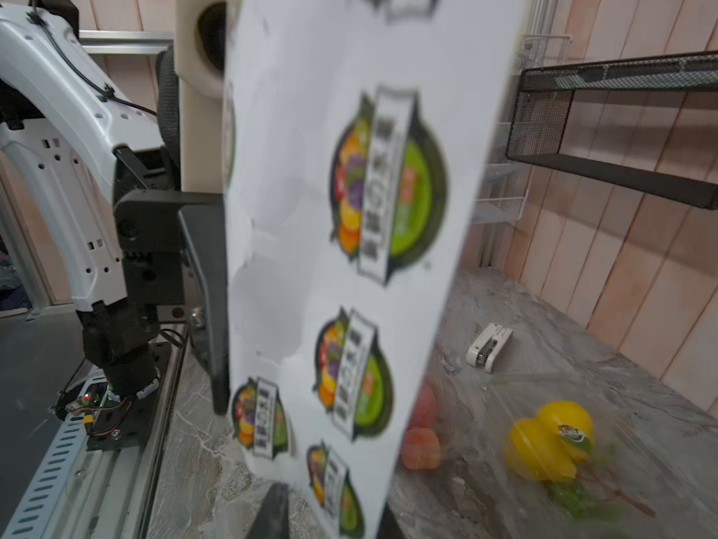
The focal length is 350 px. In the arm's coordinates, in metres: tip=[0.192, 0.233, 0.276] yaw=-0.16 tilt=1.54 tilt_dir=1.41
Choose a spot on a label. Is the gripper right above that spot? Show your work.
Label: pixel (394, 103)
Going straight down, the gripper lands at: (328, 501)
Offset right in the picture ≈ 0.009 m
Offset up in the picture ≈ -0.007 m, after correcting for the viewing angle (in raw pixels, the point is above the landing spot)
Picture right, in the arm's axes = (cos(yaw), sin(yaw)) = (cos(-0.16), sin(-0.16)) = (0.987, -0.159)
Picture up, in the arm's axes = (-sin(yaw), cos(yaw)) = (0.159, 0.987)
Move = offset right · picture right + offset up · picture up = 0.009 · (0.987, -0.159) + (-0.007) · (0.159, 0.987) = (0.008, -0.008) m
Goal = tip + move = (0.192, 0.233) + (0.008, -0.008) = (0.200, 0.225) m
Length of the move = √(0.008² + (-0.008)²) = 0.011 m
Lined up (within 0.02 m)? 0.011 < 0.02, so yes
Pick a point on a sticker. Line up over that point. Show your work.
Sticker: pixel (386, 178)
Going straight down, the gripper lands at: (328, 501)
Offset right in the picture ≈ 0.008 m
Offset up in the picture ≈ -0.008 m, after correcting for the viewing angle (in raw pixels, the point is above the landing spot)
Picture right, in the arm's axes = (cos(yaw), sin(yaw)) = (cos(-0.16), sin(-0.16)) = (0.987, -0.159)
Picture up, in the arm's axes = (-sin(yaw), cos(yaw)) = (0.159, 0.987)
Move = offset right · picture right + offset up · picture up = 0.008 · (0.987, -0.159) + (-0.008) · (0.159, 0.987) = (0.007, -0.009) m
Goal = tip + move = (0.192, 0.233) + (0.007, -0.009) = (0.199, 0.224) m
Length of the move = √(0.007² + (-0.009)²) = 0.011 m
Lined up already (within 0.02 m)? 0.011 < 0.02, so yes
